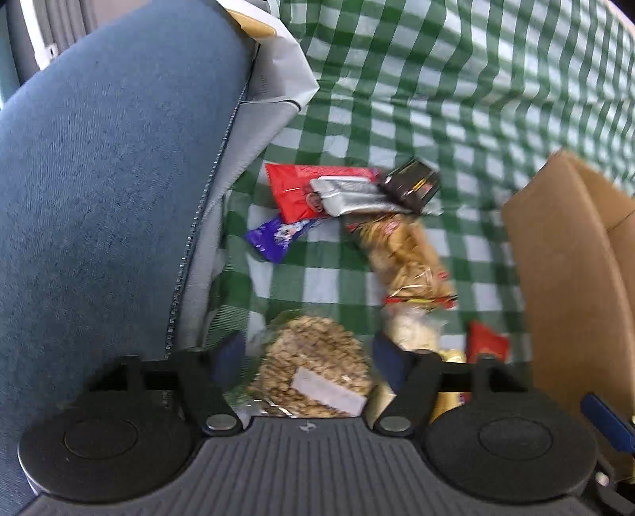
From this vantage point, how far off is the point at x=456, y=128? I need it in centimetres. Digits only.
39.0
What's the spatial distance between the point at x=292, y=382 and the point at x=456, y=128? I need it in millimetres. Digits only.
437
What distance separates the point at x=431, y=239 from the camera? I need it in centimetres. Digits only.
29.2
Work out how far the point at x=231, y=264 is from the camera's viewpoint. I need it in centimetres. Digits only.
21.2
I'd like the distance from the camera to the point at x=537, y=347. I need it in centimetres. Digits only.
23.7
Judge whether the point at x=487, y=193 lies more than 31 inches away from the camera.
No
